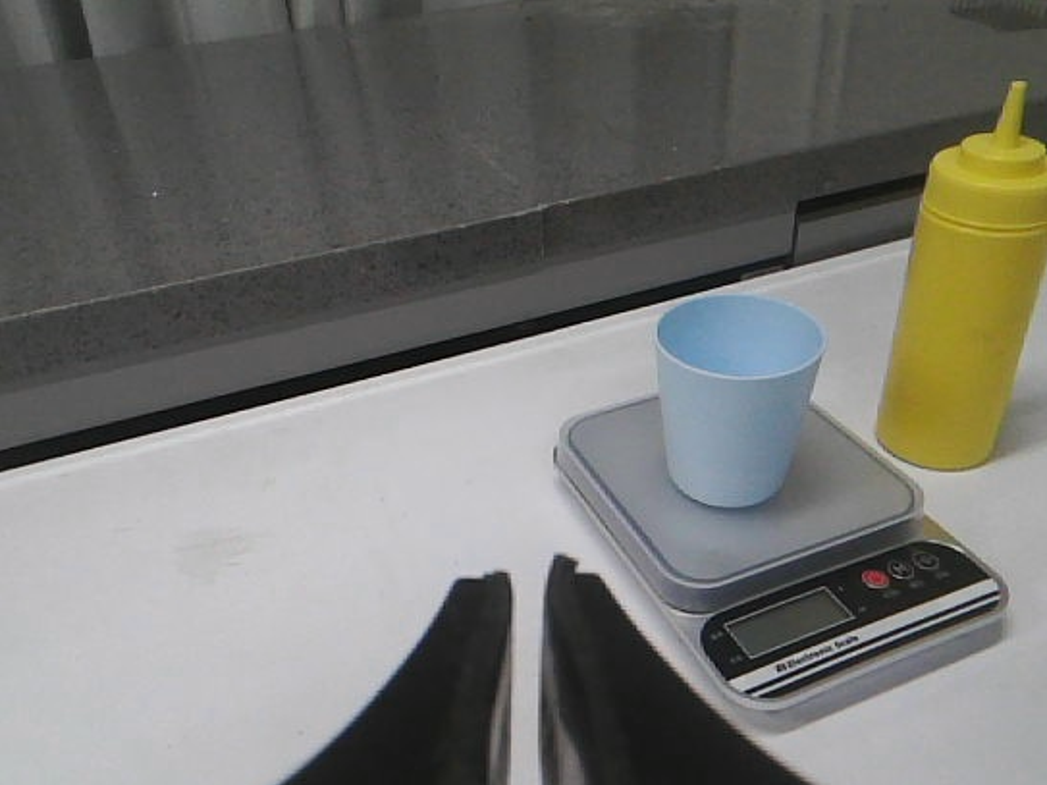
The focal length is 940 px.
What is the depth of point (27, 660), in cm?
44.9
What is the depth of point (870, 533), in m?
0.442
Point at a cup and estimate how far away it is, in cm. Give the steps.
Position in the image: (739, 355)
Edge pixels: (740, 296), (740, 506)
Span in the image = 506 - 296 = 210 px
Actual span ≈ 10.0 cm
Depth = focal length × actual span / span in the image = 940 × 10.0 / 210 = 44.8 cm
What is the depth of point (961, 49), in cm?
88.3
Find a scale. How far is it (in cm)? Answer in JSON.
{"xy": [816, 587], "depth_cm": 43.2}
